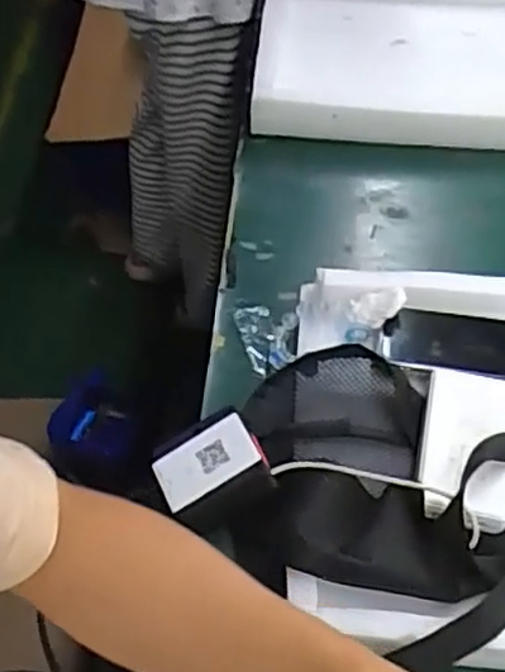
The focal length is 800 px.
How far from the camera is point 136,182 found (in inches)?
67.79

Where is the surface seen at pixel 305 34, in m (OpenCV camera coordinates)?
(0.063, -0.367, 1.083)

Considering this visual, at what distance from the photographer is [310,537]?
1.868ft

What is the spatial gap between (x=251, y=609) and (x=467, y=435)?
30.9cm

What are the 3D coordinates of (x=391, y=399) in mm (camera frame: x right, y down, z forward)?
(118, 57, 691)

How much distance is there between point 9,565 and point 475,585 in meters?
0.331

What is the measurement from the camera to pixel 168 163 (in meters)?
1.571

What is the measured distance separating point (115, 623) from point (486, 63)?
34.71 inches

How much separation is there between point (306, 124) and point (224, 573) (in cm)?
66.6

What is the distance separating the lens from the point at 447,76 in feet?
3.462

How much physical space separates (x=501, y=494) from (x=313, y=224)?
38.2 centimetres

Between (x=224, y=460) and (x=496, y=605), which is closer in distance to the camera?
(x=496, y=605)

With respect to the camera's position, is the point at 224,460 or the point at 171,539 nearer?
the point at 171,539

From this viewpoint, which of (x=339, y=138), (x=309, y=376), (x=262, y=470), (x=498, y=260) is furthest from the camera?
(x=339, y=138)

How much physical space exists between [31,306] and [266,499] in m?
1.515

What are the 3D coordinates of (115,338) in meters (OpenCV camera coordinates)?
(-0.316, 0.013, 1.846)

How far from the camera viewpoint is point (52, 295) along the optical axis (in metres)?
1.961

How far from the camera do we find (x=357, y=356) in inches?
27.40

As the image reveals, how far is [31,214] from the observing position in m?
2.000

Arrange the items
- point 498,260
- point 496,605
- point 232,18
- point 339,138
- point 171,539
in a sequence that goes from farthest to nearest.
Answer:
1. point 232,18
2. point 339,138
3. point 498,260
4. point 496,605
5. point 171,539

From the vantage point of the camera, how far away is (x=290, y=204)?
0.904 meters

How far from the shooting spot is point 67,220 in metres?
1.949

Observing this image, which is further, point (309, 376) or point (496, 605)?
point (309, 376)
